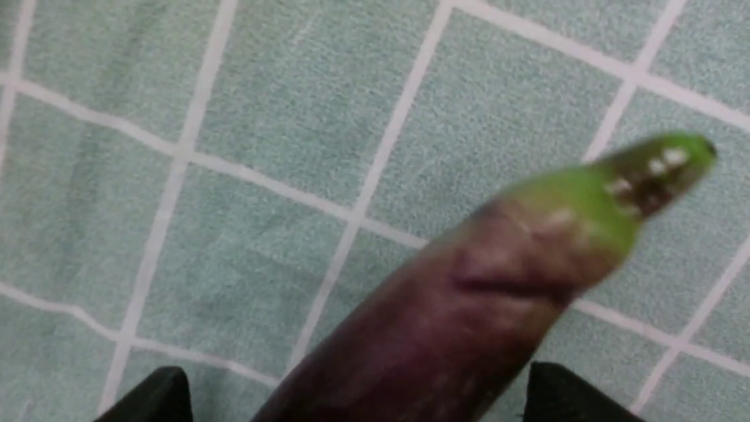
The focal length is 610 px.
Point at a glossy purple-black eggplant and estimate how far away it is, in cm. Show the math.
Pixel: (401, 362)
Edge pixels: (405, 262), (524, 366)
Size in pixels = √((524 − 405)² + (366 − 262)²) = 158 px
Real size ≈ 2.9 cm
Depth = focal length × real size ÷ size in pixels = 610 × 2.9 ÷ 158 = 11.2 cm
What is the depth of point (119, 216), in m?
0.14
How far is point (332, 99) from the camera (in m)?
0.13
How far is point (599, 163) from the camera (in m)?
0.12
